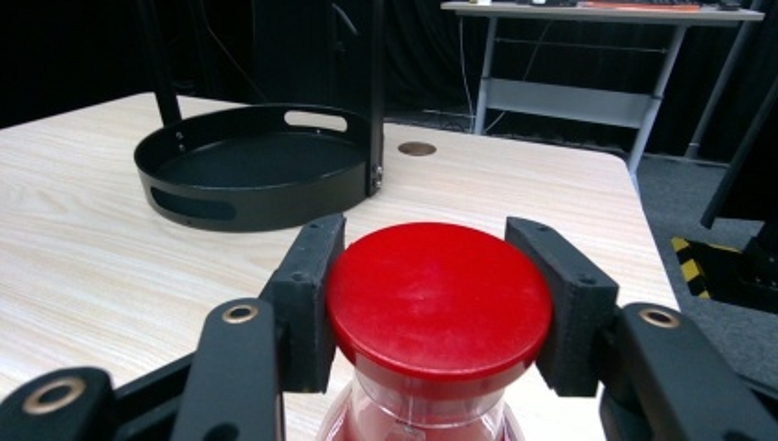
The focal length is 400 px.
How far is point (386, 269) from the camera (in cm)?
8.2
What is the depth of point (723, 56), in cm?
183.4
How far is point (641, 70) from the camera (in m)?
1.830
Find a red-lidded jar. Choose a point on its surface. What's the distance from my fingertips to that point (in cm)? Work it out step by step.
Where the fingertips would meet: at (419, 243), depth ≈ 11.2 cm
Red-lidded jar: at (439, 298), depth ≈ 7.5 cm
Ahead = object depth - fingertip depth = 7.5 - 11.2 = -3.7 cm
Right of the fingertips ≈ 0.1 cm
Down from the fingertips ≈ 0.8 cm
Straight-line distance = √(ahead² + right² + down²) = √((-3.7)² + 0.1² + 0.8²) = 3.8 cm
